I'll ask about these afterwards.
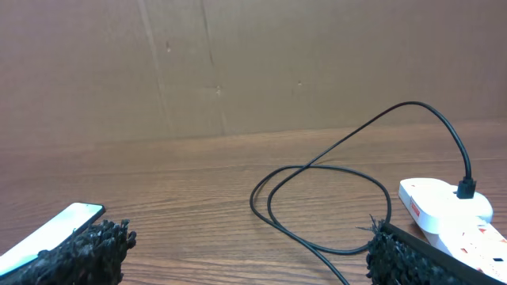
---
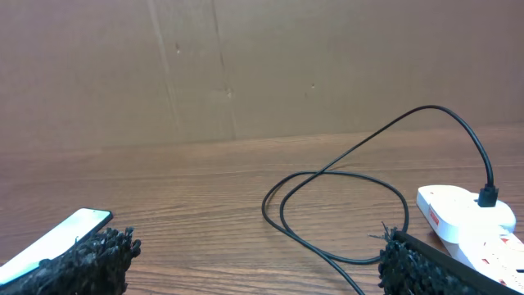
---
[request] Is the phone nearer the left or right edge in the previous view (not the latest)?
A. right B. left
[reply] B. left
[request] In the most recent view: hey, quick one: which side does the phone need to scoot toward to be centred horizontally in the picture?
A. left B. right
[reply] B. right
